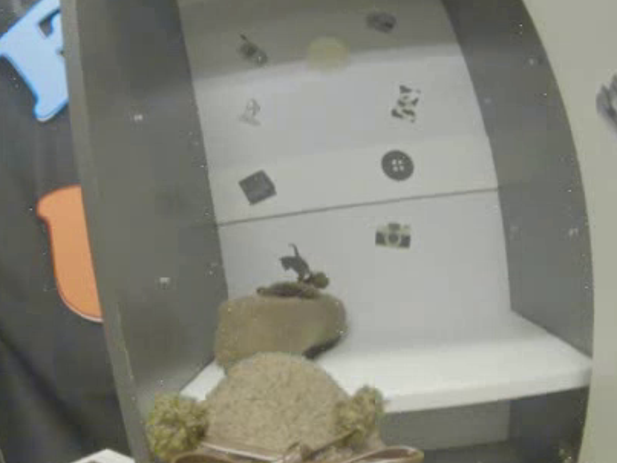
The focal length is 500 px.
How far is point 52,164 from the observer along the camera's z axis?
90.3 centimetres

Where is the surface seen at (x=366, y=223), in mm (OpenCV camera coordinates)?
(71, -13, 606)

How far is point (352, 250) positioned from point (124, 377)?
0.347 meters

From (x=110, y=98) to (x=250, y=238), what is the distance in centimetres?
29.6

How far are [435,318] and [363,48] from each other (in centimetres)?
39.8

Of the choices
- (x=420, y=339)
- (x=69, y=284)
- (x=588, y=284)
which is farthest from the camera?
(x=69, y=284)

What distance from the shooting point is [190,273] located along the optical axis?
0.490m

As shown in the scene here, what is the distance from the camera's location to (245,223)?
24.45 inches

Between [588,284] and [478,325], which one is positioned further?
[478,325]

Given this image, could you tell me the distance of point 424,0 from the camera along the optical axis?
61.4 cm

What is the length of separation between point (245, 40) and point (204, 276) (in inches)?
14.59

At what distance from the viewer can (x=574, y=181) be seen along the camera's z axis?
365 millimetres

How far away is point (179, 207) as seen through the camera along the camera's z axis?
1.624 ft

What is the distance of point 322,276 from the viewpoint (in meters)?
0.530

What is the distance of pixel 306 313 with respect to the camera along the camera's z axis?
0.433 metres

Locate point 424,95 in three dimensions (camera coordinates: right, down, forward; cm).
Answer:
(15.3, -19.8, 60.8)

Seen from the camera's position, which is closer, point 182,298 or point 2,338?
point 182,298

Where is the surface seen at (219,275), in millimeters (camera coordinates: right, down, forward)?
(-106, 60, 594)

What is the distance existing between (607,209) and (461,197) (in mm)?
310

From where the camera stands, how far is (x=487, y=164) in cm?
59.2

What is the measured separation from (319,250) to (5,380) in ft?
2.600

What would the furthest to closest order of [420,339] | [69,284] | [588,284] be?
[69,284], [420,339], [588,284]
